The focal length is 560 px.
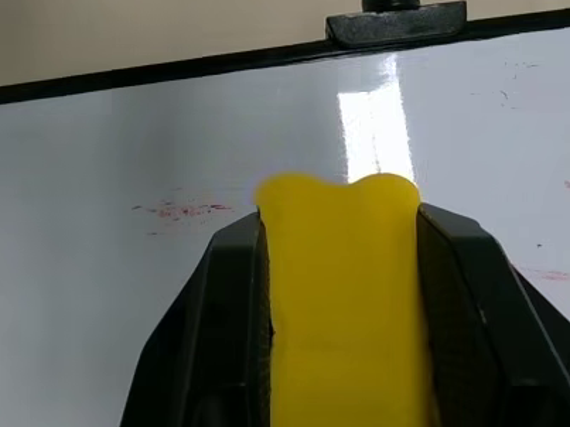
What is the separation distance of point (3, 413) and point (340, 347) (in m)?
0.06

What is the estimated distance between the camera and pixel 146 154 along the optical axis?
120 mm

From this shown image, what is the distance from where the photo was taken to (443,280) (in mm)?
80

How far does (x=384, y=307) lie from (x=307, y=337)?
0.01 m

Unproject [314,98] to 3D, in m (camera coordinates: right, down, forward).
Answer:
(0.007, -0.026, 0.124)

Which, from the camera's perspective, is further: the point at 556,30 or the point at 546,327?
the point at 556,30

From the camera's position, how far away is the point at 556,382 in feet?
0.20

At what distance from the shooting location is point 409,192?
0.10 metres

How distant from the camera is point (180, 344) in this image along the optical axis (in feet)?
0.23

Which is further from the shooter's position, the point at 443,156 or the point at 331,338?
the point at 443,156

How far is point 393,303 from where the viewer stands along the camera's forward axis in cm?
9.0

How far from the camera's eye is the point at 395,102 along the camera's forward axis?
4.84 inches

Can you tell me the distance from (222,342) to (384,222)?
41mm

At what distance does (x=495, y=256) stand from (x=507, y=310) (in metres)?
0.01

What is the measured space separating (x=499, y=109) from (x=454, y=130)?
0.01 m

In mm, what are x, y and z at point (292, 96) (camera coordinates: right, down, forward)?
(2, -26, 124)

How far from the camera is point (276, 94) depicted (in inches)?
4.88

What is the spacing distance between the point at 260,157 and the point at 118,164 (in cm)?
3.1

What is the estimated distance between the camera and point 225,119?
123 millimetres

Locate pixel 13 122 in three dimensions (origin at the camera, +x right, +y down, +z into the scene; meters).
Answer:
(-0.059, -0.020, 0.120)

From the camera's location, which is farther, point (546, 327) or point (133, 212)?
point (133, 212)
